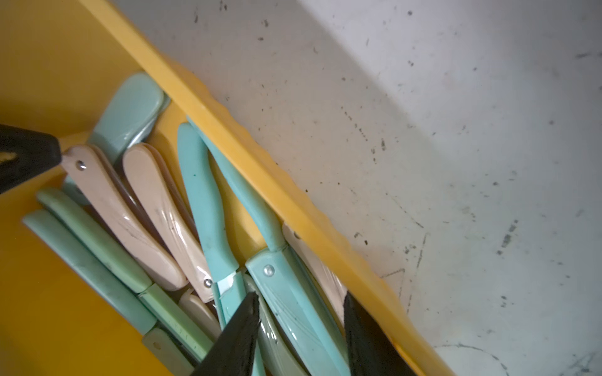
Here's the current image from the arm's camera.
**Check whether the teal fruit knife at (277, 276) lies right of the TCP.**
No

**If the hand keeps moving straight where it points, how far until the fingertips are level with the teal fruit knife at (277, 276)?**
Approximately 2.5 centimeters

